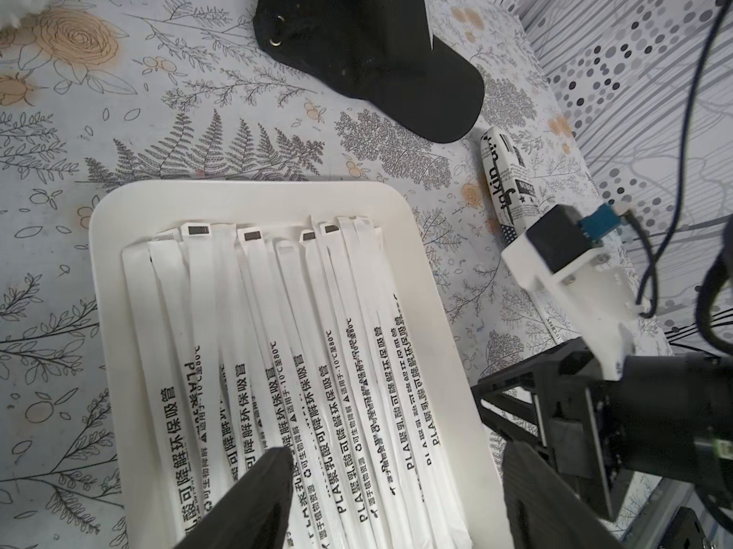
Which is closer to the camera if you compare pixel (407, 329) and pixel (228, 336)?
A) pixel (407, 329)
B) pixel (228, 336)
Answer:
B
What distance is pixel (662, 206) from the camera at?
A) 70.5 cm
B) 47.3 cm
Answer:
B
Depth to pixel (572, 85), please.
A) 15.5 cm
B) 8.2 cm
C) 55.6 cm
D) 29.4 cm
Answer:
C
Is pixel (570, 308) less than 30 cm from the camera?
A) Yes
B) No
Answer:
A
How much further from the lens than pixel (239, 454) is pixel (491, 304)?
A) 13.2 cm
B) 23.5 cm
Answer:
A
